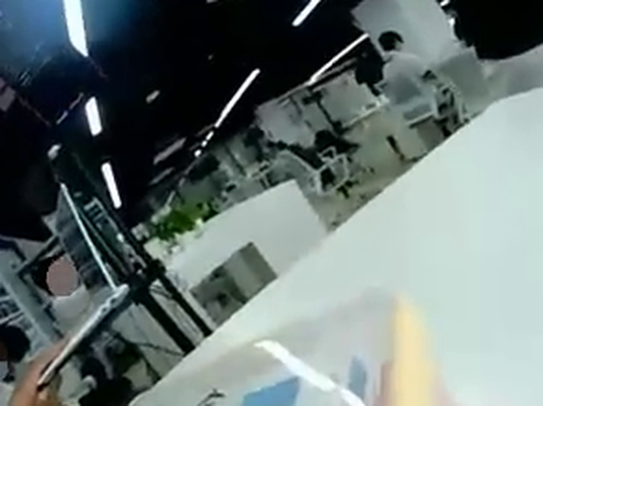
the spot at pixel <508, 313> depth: 23.4 cm
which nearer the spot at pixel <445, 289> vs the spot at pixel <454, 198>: The spot at pixel <445, 289>
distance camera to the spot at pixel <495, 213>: 37.9 cm
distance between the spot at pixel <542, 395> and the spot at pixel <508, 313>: 8.4 cm
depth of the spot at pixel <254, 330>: 50.5 cm
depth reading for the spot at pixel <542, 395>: 15.7 cm
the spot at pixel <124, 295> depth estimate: 71.7 cm
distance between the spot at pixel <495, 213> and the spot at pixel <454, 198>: 11.7 cm
